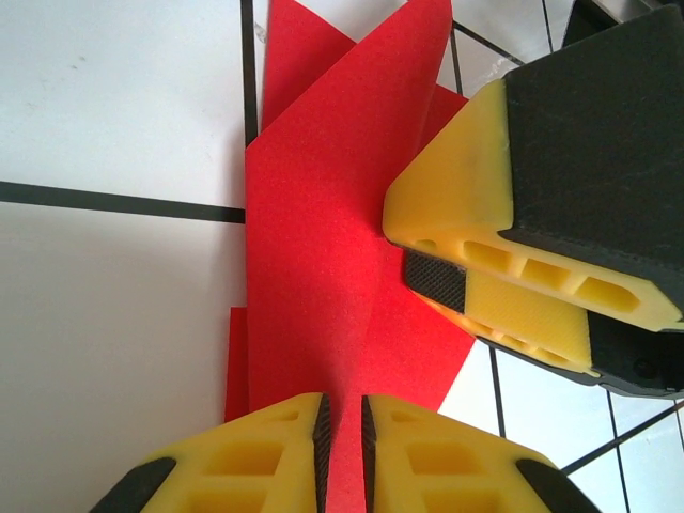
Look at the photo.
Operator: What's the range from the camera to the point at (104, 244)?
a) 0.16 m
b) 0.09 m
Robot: b)
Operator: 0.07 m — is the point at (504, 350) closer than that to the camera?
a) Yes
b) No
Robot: b)
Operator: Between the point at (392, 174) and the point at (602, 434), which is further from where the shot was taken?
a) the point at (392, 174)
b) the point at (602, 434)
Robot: b)
